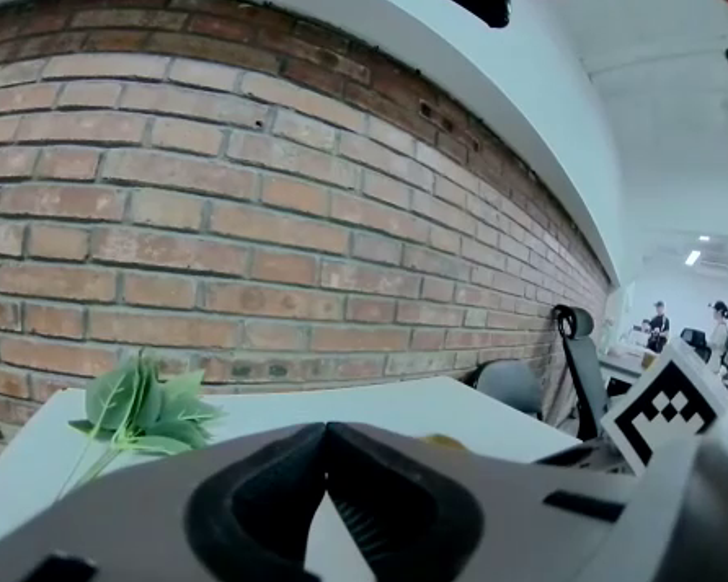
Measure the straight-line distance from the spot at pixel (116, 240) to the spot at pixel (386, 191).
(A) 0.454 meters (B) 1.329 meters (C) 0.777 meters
(A) 0.454 meters
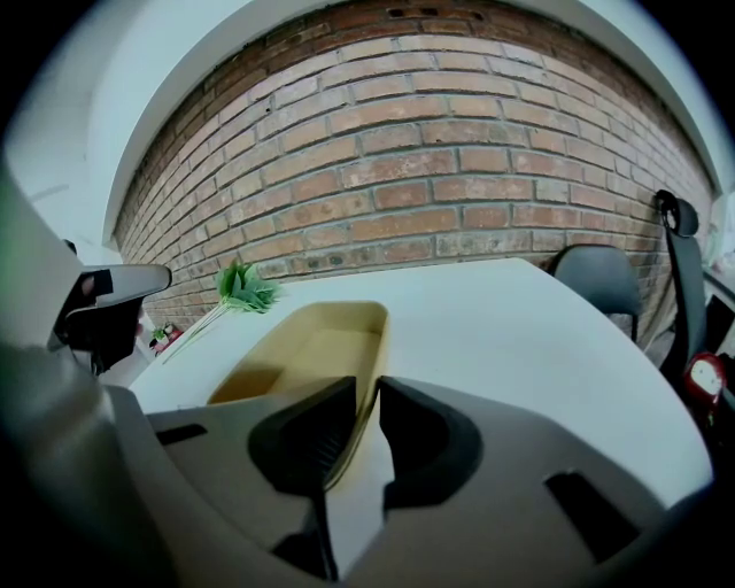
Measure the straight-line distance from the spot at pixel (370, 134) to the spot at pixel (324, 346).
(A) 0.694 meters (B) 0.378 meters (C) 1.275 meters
(B) 0.378 meters
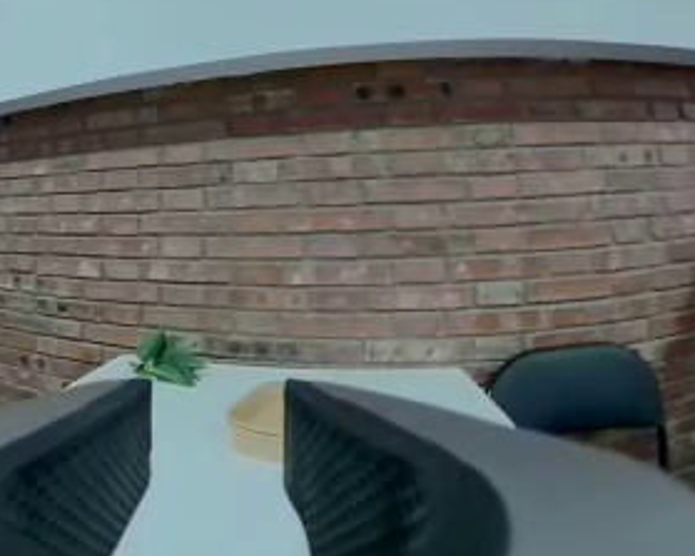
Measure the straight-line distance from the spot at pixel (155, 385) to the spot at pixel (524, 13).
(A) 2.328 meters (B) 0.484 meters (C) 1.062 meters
(C) 1.062 meters
